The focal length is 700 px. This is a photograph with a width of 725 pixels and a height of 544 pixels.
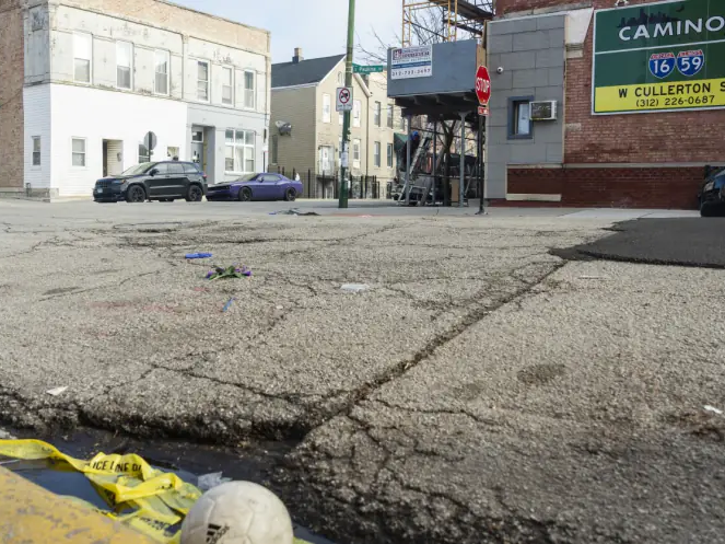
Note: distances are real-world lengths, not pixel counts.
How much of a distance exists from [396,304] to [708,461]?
8.24ft

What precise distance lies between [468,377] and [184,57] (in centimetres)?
3524

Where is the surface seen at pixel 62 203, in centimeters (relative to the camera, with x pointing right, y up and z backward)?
(-1134, 261, -2662)

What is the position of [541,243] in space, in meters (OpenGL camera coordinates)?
(1.86, 0.30, -7.28)

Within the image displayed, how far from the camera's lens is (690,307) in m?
4.33

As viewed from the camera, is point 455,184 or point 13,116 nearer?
point 455,184

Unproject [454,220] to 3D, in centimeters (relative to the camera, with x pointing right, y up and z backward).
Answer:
(147, 82, -1125)

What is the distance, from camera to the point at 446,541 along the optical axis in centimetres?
201

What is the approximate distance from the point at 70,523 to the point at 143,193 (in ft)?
81.4

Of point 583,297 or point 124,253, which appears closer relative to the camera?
point 583,297

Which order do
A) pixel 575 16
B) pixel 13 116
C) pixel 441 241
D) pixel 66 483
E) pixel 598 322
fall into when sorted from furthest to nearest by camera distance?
pixel 13 116 → pixel 575 16 → pixel 441 241 → pixel 598 322 → pixel 66 483

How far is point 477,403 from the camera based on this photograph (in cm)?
297

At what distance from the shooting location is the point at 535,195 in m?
18.3

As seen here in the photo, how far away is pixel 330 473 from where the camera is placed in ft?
7.97

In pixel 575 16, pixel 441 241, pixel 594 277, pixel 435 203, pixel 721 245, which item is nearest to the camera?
pixel 594 277

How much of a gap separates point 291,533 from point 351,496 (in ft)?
1.21

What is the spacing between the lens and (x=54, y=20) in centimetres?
2987

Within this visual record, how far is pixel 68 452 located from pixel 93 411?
0.30 meters

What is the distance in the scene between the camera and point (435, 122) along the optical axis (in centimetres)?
2420

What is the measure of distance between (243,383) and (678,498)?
191cm

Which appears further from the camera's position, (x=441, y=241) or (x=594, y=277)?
(x=441, y=241)

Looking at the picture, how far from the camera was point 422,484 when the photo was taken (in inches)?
90.5

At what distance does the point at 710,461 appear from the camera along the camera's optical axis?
7.77 feet
